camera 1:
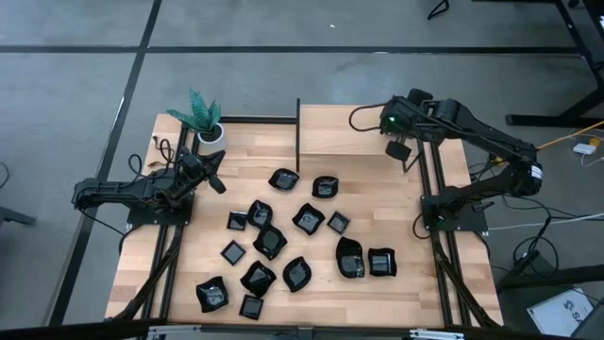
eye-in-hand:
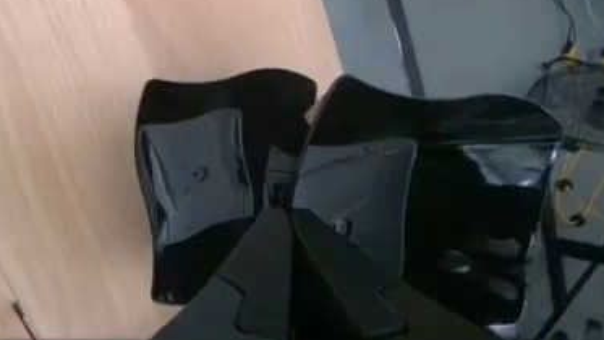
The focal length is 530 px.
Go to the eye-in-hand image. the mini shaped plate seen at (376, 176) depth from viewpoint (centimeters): 12.4
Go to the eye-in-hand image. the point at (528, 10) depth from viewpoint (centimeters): 258.0
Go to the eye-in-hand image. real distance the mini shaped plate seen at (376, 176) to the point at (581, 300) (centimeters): 366.4
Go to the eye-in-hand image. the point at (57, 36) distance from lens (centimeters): 19.1
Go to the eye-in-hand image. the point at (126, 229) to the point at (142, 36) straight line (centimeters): 8.3
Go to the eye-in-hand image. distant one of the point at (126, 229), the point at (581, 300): point at (581, 300)
